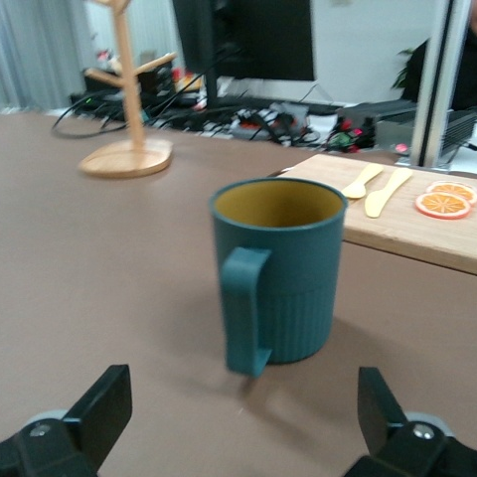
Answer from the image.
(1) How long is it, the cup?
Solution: 12.0 centimetres
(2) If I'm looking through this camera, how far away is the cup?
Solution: 20.4 centimetres
